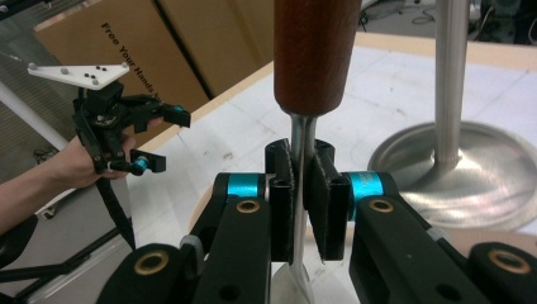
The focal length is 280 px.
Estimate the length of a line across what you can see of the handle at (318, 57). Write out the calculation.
True span ≈ 2.0 cm
Opposite edges: (275, 57), (349, 58)
Span in the image = √((349 - 275)² + (58 - 57)²) = 74 px
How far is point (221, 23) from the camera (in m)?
1.75
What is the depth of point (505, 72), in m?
0.34
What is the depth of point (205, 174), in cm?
42.0
